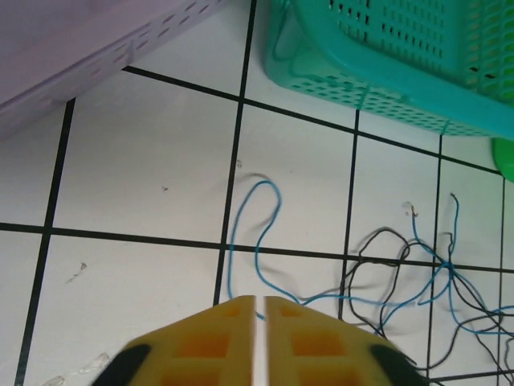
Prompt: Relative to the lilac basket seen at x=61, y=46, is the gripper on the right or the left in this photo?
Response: Right

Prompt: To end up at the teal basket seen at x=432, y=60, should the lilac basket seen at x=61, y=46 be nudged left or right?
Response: Right

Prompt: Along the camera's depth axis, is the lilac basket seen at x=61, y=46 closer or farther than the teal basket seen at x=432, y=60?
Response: Closer

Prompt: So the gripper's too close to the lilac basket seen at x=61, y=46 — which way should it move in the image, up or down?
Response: Down

